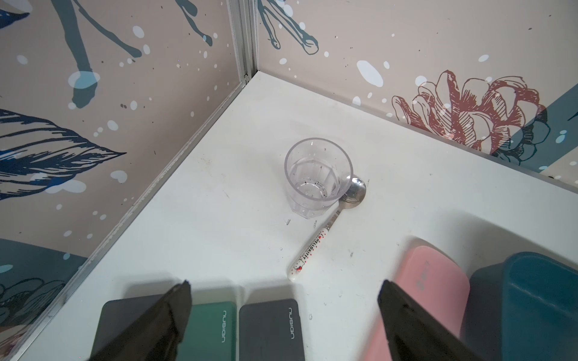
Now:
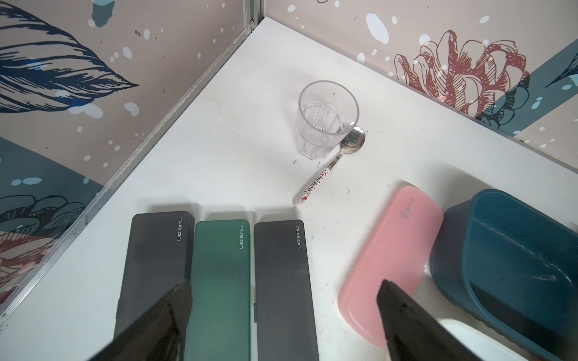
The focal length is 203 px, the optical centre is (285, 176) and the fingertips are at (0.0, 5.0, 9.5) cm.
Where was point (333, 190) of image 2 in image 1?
[333, 255]
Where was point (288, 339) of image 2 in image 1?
out of view
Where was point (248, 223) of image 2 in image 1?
[234, 304]
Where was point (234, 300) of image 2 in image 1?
out of view
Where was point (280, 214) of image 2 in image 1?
[272, 287]
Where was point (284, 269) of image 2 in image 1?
out of view
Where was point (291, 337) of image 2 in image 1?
out of view
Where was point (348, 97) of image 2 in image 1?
[340, 153]
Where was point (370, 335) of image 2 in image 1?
out of view
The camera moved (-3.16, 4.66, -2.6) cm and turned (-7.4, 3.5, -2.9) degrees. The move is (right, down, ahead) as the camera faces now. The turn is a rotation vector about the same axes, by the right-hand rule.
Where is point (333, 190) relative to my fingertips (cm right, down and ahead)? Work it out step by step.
Same point in image 1: (333, 255)
Lens distortion: small, but non-square pixels can throw off triangulation
Estimated depth ≈ 32.7 cm
Right of the camera = (x − centre x) × depth ÷ focal length = (333 − 285) × 32.7 ÷ 203 = 7.7 cm
Down from the camera = (y − centre y) × depth ÷ focal length = (190 − 176) × 32.7 ÷ 203 = 2.3 cm
Offset = (right, down, depth) − fingertips = (7.7, 2.3, 32.7) − (0.0, 5.0, 9.5) = (7.7, -2.7, 23.2) cm
If I closed now, would that point be between the fingertips? no
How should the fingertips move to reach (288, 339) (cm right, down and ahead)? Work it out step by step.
Same point in image 1: out of view, so can't triangulate
Estimated depth ≈ 23.1 cm
Right of the camera ≈ 0.4 cm
Down from the camera ≈ 17.4 cm
Offset = (right, down, depth) − fingertips = (0.4, 17.4, 23.1) − (0.0, 5.0, 9.5) = (0.4, 12.4, 13.6) cm
If I closed now, would that point be between the fingertips? no
